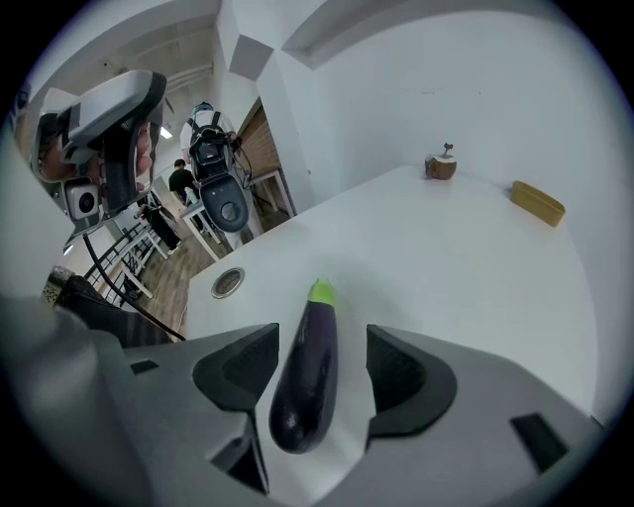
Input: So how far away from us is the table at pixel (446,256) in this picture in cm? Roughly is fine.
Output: 18 cm.
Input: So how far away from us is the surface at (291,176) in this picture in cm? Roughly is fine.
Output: 112 cm.
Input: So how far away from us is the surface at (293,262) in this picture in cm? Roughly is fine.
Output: 24 cm.
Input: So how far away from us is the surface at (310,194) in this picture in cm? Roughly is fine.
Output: 103 cm.
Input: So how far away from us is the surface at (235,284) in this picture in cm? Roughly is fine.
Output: 23 cm.
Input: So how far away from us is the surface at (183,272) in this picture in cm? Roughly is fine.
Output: 202 cm.
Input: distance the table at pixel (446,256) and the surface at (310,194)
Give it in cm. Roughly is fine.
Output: 98 cm.
